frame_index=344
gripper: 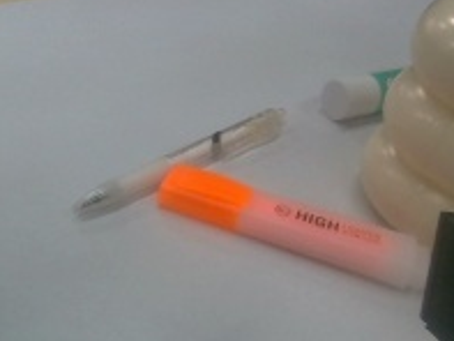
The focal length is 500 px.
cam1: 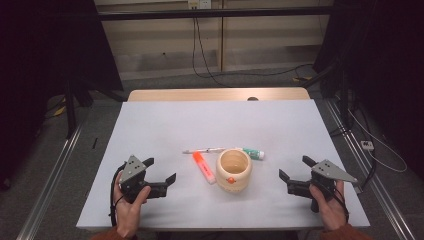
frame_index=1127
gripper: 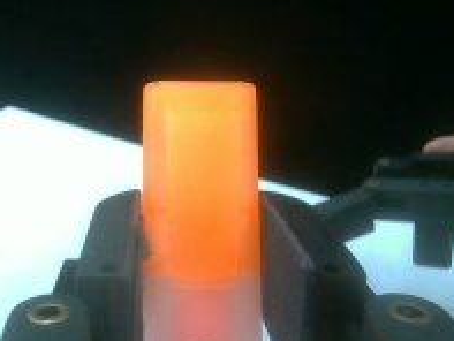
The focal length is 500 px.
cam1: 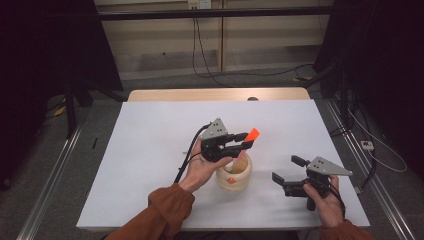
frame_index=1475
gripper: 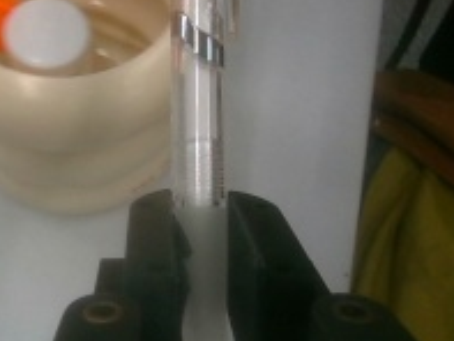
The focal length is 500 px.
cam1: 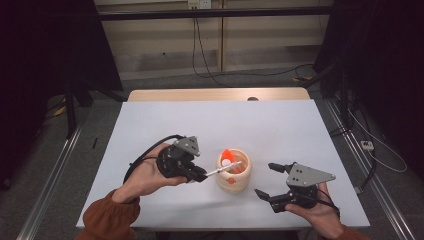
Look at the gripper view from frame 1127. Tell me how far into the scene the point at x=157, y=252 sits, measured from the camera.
The distance between the lens and the point at x=157, y=252 is 9.2 centimetres.

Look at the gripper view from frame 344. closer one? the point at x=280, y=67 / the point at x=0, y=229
Checking the point at x=280, y=67 against the point at x=0, y=229, the one with less depth is the point at x=0, y=229.

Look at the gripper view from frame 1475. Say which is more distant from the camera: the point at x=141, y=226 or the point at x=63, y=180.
Between the point at x=141, y=226 and the point at x=63, y=180, the object deeper in the scene is the point at x=63, y=180.

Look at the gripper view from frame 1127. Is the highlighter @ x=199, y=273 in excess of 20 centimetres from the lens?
nope

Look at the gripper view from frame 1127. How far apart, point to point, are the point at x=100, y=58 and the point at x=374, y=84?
The point at x=100, y=58 and the point at x=374, y=84 sit about 54.5 centimetres from each other.

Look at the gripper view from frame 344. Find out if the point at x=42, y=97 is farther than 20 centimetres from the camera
yep

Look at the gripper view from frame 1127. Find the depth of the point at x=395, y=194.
From the lens, the point at x=395, y=194 is about 26.0 centimetres away.

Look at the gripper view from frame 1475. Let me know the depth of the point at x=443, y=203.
The camera sees the point at x=443, y=203 at a depth of 34.3 centimetres.

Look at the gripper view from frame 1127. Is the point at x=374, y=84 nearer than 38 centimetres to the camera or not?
nope

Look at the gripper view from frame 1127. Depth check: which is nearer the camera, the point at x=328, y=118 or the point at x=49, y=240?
In the depth comparison of the point at x=328, y=118 and the point at x=49, y=240, the closer one is the point at x=49, y=240.

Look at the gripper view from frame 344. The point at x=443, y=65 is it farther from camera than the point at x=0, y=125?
nope

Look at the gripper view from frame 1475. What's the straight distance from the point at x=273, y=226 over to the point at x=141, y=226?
In the real scene, the point at x=273, y=226 and the point at x=141, y=226 are separated by 2.3 centimetres, point to point.

